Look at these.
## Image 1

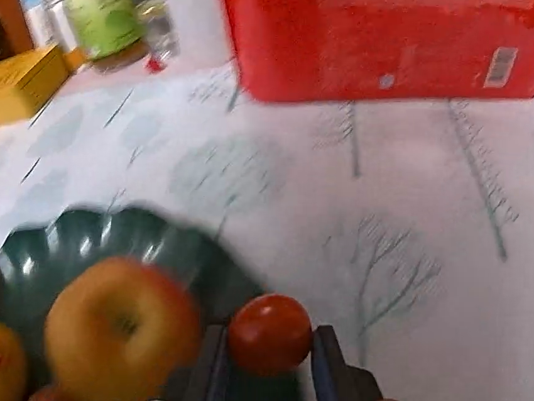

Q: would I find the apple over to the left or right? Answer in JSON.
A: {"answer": "left"}
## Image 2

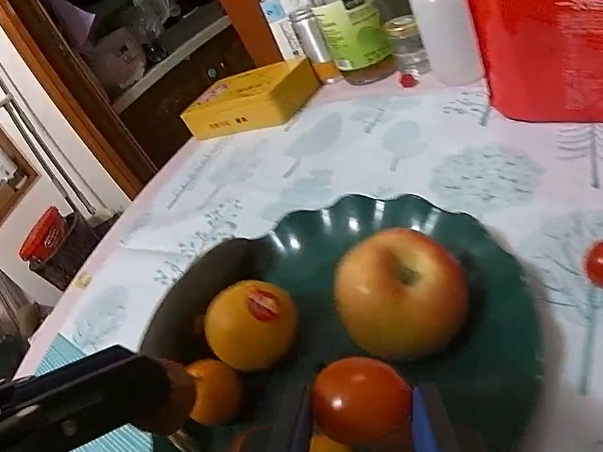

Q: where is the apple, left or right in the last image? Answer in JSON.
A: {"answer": "right"}
